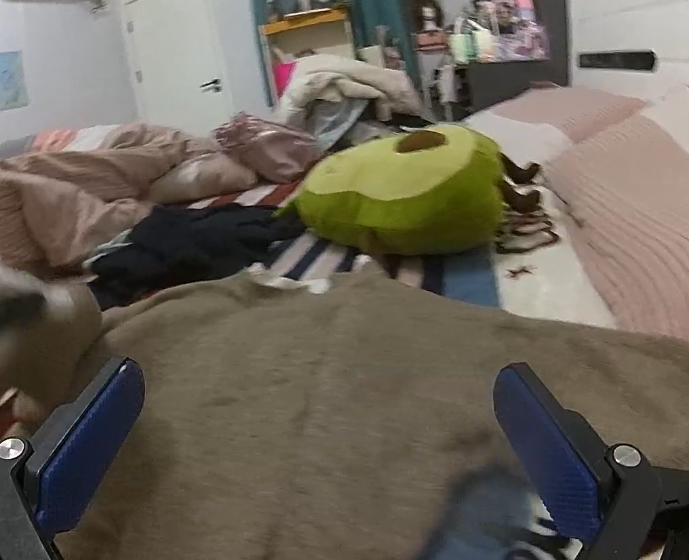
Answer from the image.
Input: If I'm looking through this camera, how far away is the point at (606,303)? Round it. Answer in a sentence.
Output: It's 16 inches away.
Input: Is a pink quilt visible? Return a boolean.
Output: True
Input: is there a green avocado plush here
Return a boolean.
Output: True
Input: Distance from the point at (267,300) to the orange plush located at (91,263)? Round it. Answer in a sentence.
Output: This image doesn't seem to have an orange plush in it.
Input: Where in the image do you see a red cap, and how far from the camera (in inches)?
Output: There isn't a red cap in this view.
